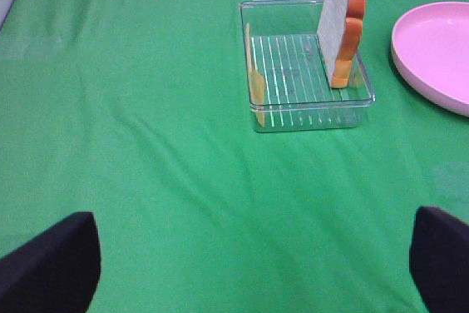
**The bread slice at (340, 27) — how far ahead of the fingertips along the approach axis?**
0.359 metres

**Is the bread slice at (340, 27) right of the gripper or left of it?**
Right

